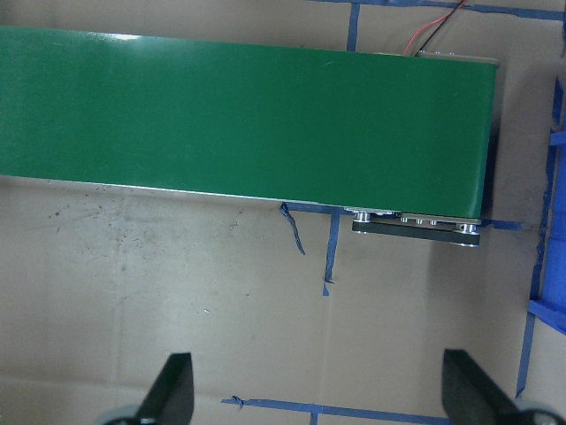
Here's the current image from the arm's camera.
Q1. Quick one: is the belt located at 248,106 leftward of the tool tip? Return a boolean.
A1. true

Q2. Tell me whether the hand should shift up or down, as the wrist camera sees it, to point at the belt located at 248,106. Tell me briefly.
A2. Up in the wrist-cam view.

Q3. From the fingertips, how far forward (along the gripper axis) is the belt located at 248,106 in cm? Tell me briefly.
A3. The belt located at 248,106: 25.7 cm.

